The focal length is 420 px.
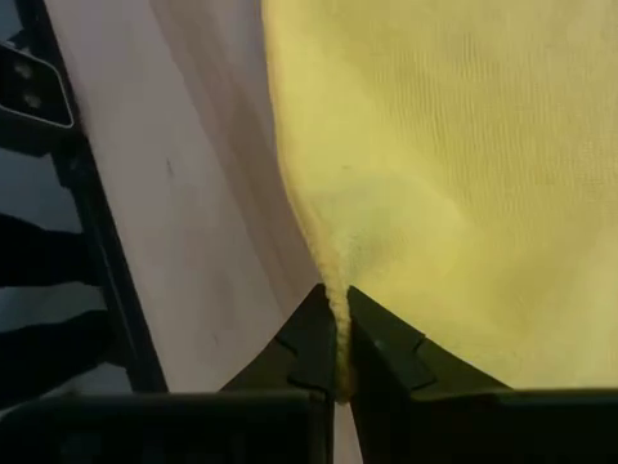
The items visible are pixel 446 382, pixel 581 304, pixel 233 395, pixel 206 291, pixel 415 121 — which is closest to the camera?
pixel 233 395

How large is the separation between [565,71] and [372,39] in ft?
0.261

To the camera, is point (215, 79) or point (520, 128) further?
point (215, 79)

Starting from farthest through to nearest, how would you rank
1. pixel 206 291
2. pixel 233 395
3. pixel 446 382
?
pixel 206 291, pixel 446 382, pixel 233 395

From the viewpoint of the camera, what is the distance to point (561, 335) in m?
0.158

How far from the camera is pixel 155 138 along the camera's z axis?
8.89 inches

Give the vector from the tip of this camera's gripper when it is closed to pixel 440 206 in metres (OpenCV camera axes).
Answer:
(0.045, -0.029, 0.066)

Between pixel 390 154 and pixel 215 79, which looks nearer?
pixel 390 154

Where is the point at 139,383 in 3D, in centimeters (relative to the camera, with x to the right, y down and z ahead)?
(-8.9, 7.9, 21.7)

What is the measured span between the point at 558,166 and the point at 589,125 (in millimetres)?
19

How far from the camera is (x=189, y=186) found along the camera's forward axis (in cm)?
21.7

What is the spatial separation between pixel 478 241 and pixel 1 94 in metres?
0.225

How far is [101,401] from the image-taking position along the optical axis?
34 mm

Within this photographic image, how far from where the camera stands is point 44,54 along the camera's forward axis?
249 mm

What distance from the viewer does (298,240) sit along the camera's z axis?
0.198 meters

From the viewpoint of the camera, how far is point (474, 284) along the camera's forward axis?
0.560ft

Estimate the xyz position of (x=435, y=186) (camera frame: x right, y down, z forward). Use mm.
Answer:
(53, -19, 176)

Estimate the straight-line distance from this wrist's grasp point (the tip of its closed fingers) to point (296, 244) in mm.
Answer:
91

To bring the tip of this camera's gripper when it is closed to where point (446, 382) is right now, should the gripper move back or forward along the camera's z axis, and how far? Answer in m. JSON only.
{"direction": "back", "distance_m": 0.048}

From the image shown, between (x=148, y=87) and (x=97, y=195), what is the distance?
67 mm

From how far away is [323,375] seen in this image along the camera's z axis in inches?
2.44

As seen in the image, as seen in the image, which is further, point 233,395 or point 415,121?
point 415,121

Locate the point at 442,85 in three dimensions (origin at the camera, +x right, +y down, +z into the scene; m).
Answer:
(0.057, -0.062, 0.178)

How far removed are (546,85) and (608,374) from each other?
11.3cm

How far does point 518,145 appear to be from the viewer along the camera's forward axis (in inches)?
6.66

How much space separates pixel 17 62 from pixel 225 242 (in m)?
0.140

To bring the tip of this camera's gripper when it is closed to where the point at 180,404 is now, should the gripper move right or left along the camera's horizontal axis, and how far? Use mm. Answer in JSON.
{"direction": "left", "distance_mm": 20}
